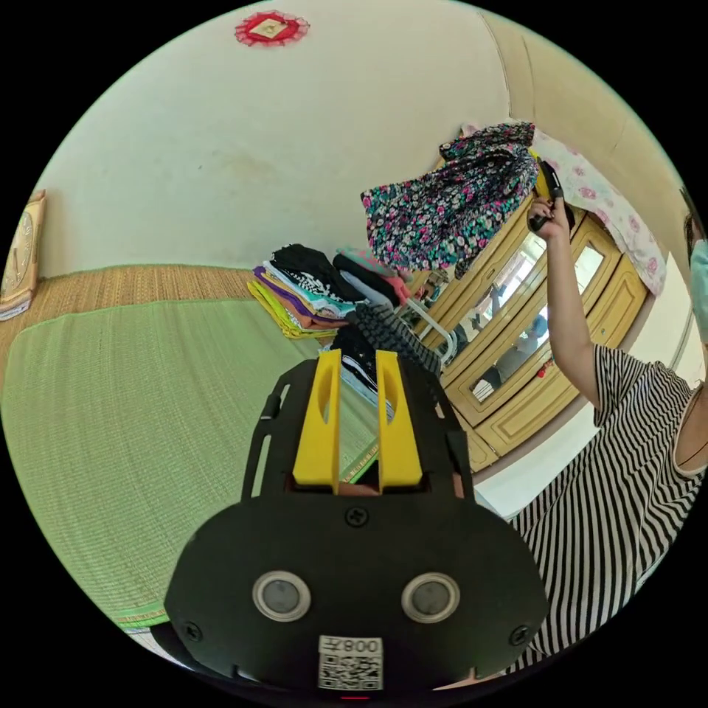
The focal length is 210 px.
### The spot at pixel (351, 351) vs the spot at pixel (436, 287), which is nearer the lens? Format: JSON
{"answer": "spot at pixel (351, 351)"}

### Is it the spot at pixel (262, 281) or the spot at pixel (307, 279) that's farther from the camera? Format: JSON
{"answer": "spot at pixel (262, 281)"}

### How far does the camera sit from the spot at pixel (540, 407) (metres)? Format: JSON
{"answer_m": 0.948}

